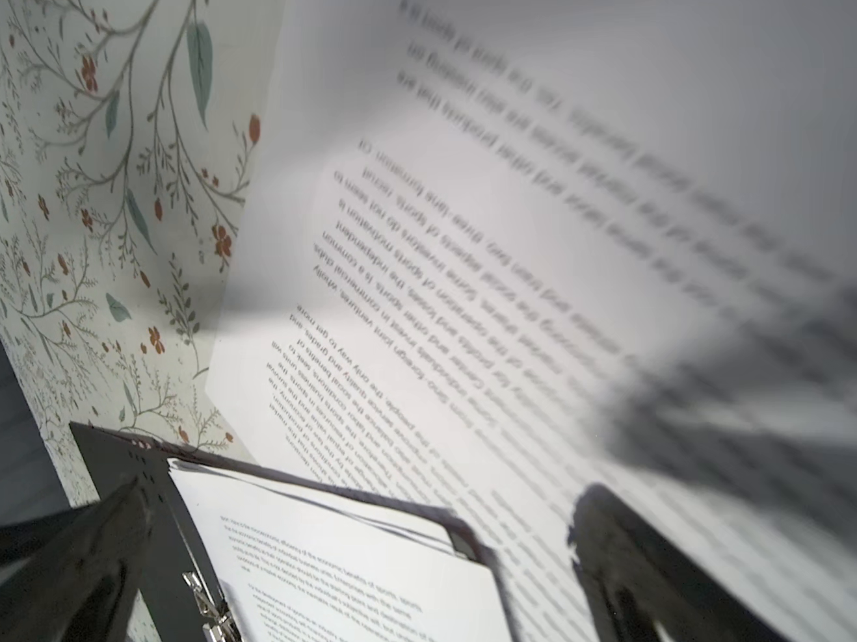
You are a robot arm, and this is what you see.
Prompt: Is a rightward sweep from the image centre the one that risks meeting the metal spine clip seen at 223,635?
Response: No.

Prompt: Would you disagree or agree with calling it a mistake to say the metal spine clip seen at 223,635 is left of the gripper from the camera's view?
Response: Disagree.

